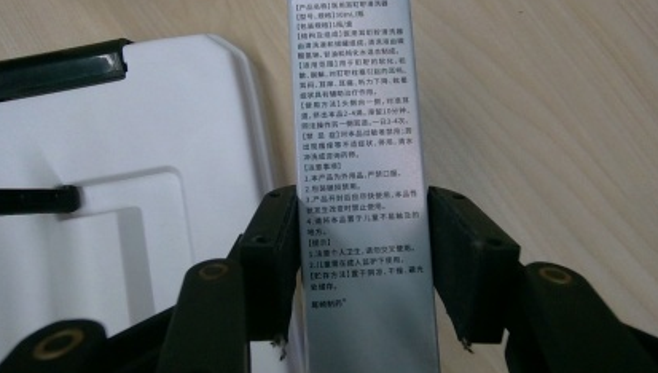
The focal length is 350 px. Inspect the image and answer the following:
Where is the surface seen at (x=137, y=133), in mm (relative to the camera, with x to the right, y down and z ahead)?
(-88, -24, 157)

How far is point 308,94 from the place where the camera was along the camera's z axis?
0.295ft

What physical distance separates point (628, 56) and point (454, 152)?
0.364ft

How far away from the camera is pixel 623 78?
19.0cm

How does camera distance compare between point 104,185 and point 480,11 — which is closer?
point 104,185

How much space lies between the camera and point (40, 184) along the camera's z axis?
156 millimetres

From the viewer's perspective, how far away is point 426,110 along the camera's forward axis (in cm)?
18.9

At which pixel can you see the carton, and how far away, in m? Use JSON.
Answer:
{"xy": [134, 171], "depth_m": 0.156}

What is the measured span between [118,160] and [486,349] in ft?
0.668

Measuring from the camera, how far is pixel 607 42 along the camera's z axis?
0.192 meters

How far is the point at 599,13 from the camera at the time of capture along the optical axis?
0.633 feet

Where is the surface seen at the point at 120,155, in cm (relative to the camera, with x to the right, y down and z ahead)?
(-9.5, -1.4, 15.6)

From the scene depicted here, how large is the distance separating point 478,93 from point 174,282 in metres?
0.183

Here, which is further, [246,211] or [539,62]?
[539,62]

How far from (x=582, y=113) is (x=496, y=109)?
4.7cm

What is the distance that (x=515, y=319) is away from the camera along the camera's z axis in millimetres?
68

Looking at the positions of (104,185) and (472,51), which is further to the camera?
(472,51)

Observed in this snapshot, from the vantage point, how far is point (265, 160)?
16.7cm
